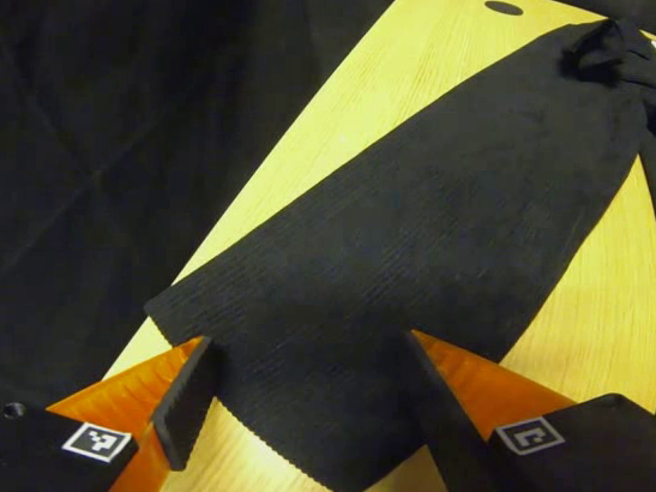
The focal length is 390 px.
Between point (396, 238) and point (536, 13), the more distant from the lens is point (536, 13).
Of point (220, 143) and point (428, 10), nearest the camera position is point (428, 10).
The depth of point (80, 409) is 3.1 in.
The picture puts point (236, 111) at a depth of 21.9 in.
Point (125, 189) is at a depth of 15.1 in.
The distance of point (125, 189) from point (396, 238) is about 13.5 in.
